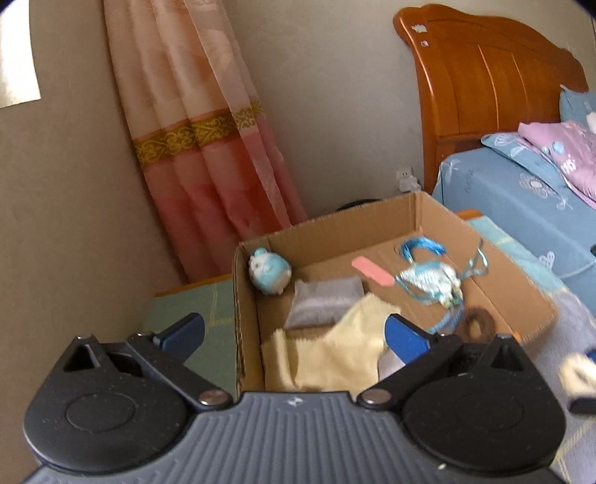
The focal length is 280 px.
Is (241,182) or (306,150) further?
(306,150)

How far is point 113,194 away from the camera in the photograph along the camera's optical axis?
1.342ft

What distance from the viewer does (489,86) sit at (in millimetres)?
784

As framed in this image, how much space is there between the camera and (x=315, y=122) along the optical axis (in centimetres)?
94.8

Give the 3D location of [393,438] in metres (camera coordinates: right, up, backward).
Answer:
(0.021, -0.039, -0.045)

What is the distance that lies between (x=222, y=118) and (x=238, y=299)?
0.439 m

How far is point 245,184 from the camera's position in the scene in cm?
61.8

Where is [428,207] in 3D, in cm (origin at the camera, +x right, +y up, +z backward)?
(17.4, 5.5, -33.1)

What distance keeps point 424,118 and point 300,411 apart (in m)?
1.109

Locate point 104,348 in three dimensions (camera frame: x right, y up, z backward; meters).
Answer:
(-0.069, -0.035, -0.078)

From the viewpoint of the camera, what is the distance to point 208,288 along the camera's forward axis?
1.269 feet

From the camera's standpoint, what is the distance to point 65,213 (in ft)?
0.871

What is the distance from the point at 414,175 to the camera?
1.130 metres

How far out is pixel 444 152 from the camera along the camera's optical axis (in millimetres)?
896

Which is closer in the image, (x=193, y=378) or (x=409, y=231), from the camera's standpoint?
(x=193, y=378)

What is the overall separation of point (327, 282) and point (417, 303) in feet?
0.333

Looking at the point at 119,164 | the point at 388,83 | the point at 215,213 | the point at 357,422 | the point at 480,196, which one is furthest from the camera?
the point at 388,83

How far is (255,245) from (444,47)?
1.053 m

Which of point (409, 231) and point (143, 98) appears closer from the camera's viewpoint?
point (409, 231)

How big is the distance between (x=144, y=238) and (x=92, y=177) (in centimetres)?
18.0

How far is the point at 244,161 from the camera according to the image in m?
0.596

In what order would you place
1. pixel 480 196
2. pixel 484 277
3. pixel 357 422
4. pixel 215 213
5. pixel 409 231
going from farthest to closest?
pixel 480 196 > pixel 215 213 > pixel 409 231 > pixel 484 277 > pixel 357 422

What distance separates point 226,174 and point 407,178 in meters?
0.851
